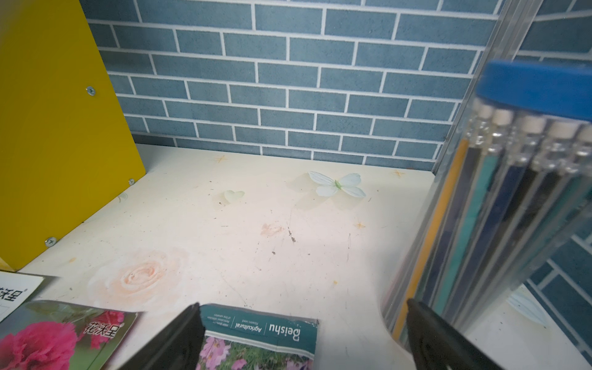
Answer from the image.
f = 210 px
Along the gripper's pointing direction, the blue cap at pixel x=538, y=90 lies ahead of the fingertips by 3 cm.
Measured against the claw, the blue cap at pixel x=538, y=90 lies right.
In the end effector's own frame, reaching the teal-topped flower bag at pixel x=259, y=336 takes a move of 4 cm to the left, 10 cm down and 5 cm forward.
The gripper's vertical error to the blue cap at pixel x=538, y=90, expressed in its own frame, is 8 cm up.
